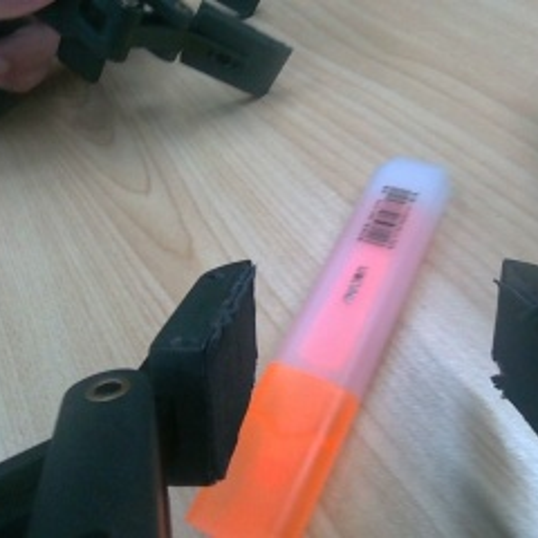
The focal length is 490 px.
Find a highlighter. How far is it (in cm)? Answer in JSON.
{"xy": [310, 386], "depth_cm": 12.0}
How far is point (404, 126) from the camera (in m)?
0.188
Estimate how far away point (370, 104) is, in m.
0.198
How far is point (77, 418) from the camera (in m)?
0.060
